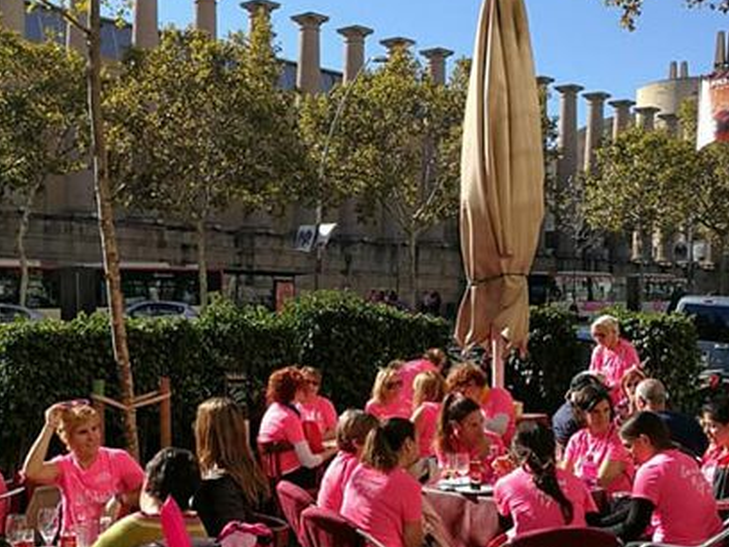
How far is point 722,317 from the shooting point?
89.7 feet

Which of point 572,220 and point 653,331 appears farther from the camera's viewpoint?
point 572,220

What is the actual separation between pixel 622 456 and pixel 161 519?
145 inches

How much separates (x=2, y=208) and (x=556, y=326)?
3360 cm

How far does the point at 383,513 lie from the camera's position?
6.19m

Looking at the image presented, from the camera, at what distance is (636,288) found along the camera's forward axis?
44.8m

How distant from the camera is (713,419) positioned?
7.95m

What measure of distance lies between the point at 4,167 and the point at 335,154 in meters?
13.0

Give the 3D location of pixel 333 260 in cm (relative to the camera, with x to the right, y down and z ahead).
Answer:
(-150, -61, 5495)

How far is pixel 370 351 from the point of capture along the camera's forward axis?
12.0 meters

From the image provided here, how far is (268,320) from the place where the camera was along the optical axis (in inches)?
439

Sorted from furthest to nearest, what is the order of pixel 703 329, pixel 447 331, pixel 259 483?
pixel 703 329 → pixel 447 331 → pixel 259 483

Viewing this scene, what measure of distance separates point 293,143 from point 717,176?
24.6m

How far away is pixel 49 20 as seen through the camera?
52.3m

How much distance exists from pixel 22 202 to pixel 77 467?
37.4 m

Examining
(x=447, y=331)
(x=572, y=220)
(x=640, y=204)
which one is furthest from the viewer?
(x=572, y=220)

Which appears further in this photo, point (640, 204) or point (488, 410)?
point (640, 204)

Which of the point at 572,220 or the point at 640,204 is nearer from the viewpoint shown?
the point at 640,204

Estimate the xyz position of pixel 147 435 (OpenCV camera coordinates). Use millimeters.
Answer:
(-1935, 1440, 10166)

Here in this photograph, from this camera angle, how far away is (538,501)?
247 inches

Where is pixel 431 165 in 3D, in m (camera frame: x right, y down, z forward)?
(2.59, -4.20, 46.40)

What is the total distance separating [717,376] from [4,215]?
3532cm

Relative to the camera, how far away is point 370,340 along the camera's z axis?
12.0 metres
